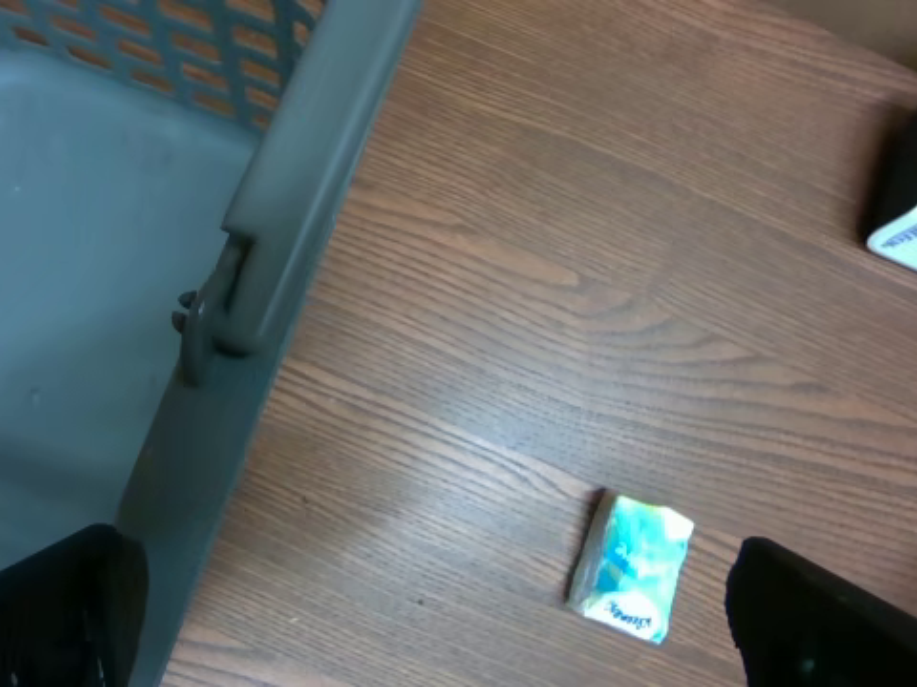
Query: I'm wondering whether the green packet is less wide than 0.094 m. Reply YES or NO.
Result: YES
